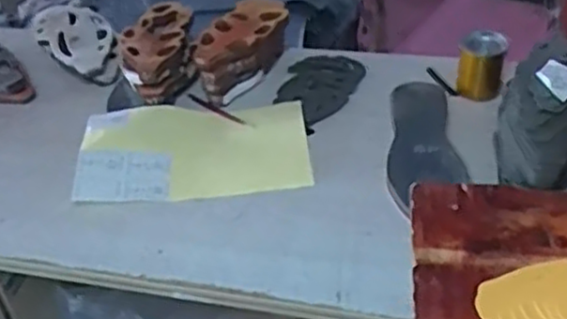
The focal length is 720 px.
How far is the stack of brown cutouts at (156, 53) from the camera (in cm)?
124.0
